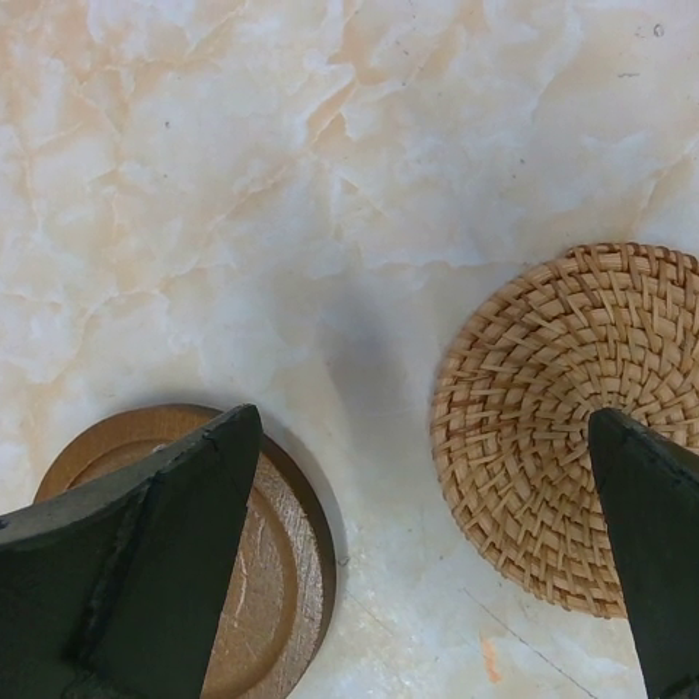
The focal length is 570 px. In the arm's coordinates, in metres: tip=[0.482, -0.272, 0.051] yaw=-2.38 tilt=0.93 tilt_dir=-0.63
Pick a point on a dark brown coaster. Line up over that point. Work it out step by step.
Dark brown coaster: pixel (283, 586)
Spot straight below the gripper: (441, 417)
Error right in the picture ≈ -0.052 m
Error up in the picture ≈ -0.054 m
Picture right, in the arm's axes = (cos(yaw), sin(yaw)) = (cos(-2.38), sin(-2.38)) = (-0.724, -0.690)
Picture up, in the arm's axes = (-sin(yaw), cos(yaw)) = (0.690, -0.724)
Move = error right × picture right + error up × picture up = -0.052 × (-0.724, -0.690) + (-0.054) × (0.690, -0.724) = (0.000, 0.075) m
Goal = tip + move = (0.482, -0.272) + (0.000, 0.075) = (0.482, -0.197) m
Length of the move = √(0.000² + 0.075²) = 0.075 m
Lined up already (within 0.02 m)? 0.075 ≥ 0.02, so no
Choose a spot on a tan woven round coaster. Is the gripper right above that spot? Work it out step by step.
Tan woven round coaster: pixel (644, 331)
Spot straight below the gripper: (441, 417)
Error right in the picture ≈ 0.057 m
Error up in the picture ≈ 0.025 m
Picture right, in the arm's axes = (cos(yaw), sin(yaw)) = (cos(-2.38), sin(-2.38)) = (-0.724, -0.690)
Picture up, in the arm's axes = (-sin(yaw), cos(yaw)) = (0.690, -0.724)
Move = error right × picture right + error up × picture up = 0.057 × (-0.724, -0.690) + 0.025 × (0.690, -0.724) = (-0.024, -0.057) m
Goal = tip + move = (0.482, -0.272) + (-0.024, -0.057) = (0.458, -0.329) m
Length of the move = √((-0.024)² + (-0.057)²) = 0.062 m
Lined up (within 0.02 m)? 0.062 ≥ 0.02, so no
